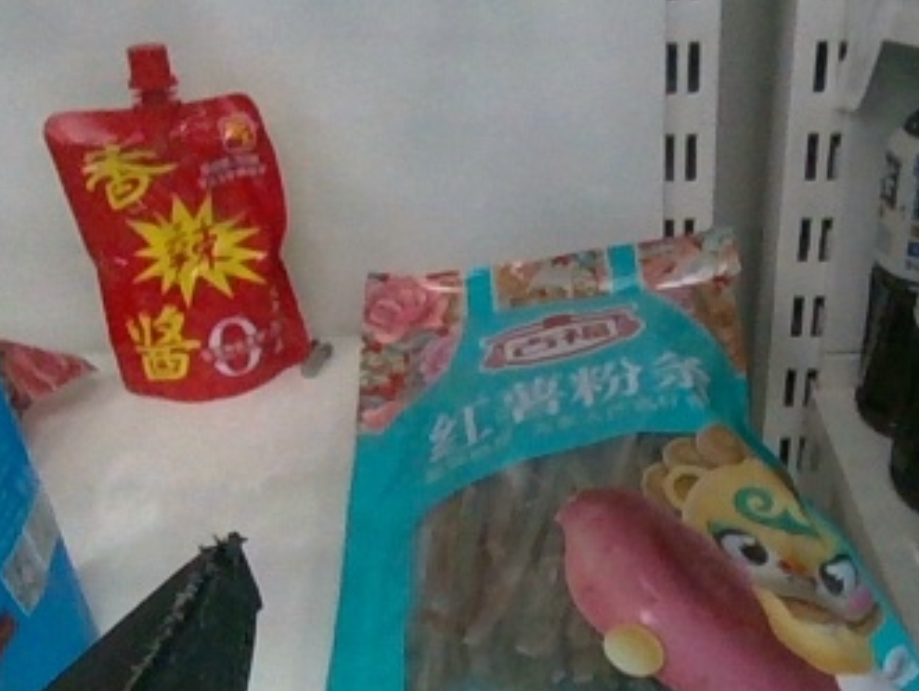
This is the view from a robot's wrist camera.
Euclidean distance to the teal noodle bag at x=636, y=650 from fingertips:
26 cm
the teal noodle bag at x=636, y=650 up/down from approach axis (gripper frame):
down: 19 cm
